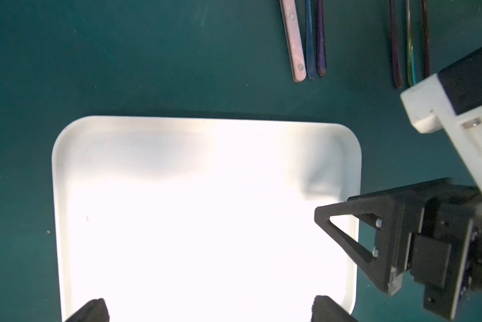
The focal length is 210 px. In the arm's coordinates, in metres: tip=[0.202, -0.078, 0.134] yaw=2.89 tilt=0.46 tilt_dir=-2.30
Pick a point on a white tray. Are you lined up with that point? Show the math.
White tray: pixel (189, 237)
Where the gripper would land: (183, 221)
Error right in the picture ≈ 0.006 m
Error up in the picture ≈ -0.016 m
Picture right, in the arm's axes = (cos(yaw), sin(yaw)) = (cos(2.89), sin(2.89)) = (-0.969, 0.249)
Picture up, in the arm's axes = (-sin(yaw), cos(yaw)) = (-0.249, -0.969)
Move = error right × picture right + error up × picture up = 0.006 × (-0.969, 0.249) + (-0.016) × (-0.249, -0.969) = (-0.002, 0.017) m
Target = tip + move = (0.202, -0.078) + (-0.002, 0.017) = (0.200, -0.061) m
Distance to move = √((-0.002)² + 0.017²) = 0.017 m
Lined up (within 0.02 m)? 0.017 < 0.02, so yes
